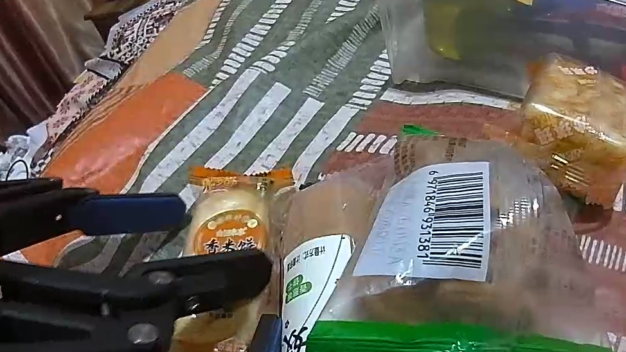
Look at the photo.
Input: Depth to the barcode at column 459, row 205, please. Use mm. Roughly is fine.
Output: Somewhere near 81 millimeters.
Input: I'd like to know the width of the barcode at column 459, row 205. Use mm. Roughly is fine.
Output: About 11 millimeters, judging by the image.
